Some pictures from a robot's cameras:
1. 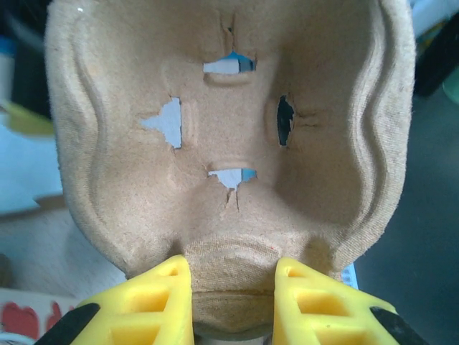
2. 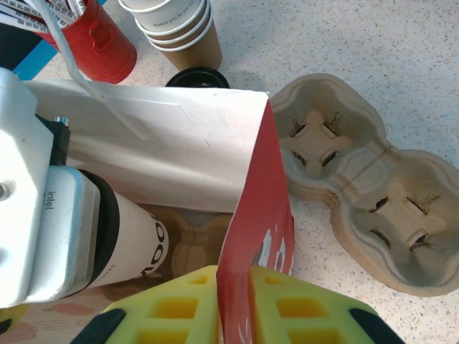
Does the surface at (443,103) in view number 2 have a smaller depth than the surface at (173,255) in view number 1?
No.
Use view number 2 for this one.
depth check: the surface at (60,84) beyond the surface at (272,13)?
No.
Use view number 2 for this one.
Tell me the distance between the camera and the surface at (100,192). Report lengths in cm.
19cm.
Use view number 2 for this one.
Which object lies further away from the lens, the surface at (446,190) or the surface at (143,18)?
The surface at (143,18).
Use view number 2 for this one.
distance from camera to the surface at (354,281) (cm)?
30cm.
